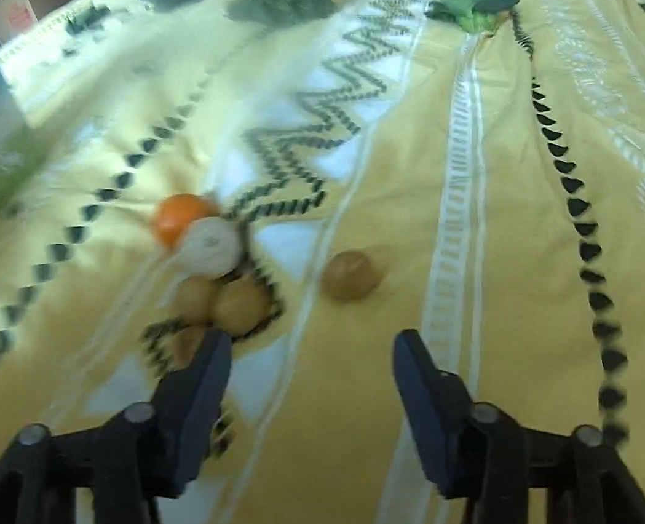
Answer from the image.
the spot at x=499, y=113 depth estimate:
0.247 meters
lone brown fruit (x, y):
x=352, y=275
